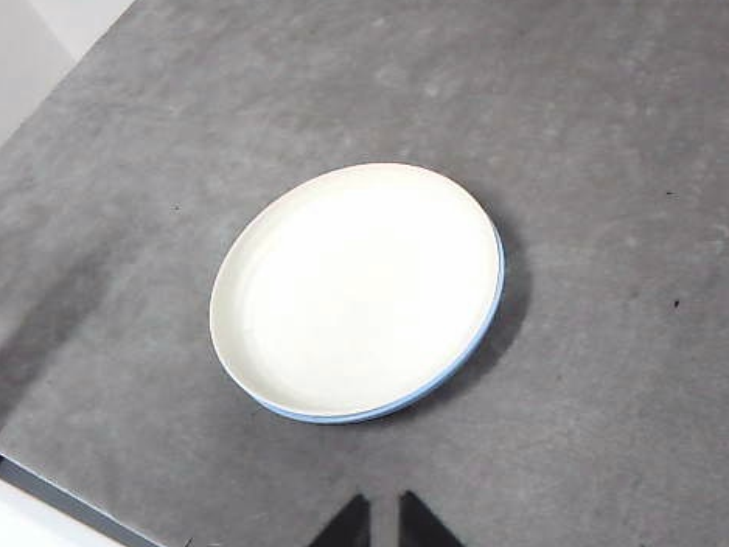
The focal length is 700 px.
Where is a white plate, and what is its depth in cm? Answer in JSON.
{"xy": [355, 283], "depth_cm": 49.8}
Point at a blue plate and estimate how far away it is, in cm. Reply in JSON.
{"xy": [481, 325], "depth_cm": 41.7}
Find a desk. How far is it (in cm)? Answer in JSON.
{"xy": [680, 212], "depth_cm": 44.6}
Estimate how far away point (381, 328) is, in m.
0.467
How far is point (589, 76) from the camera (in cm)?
54.2
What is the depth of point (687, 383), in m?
0.384
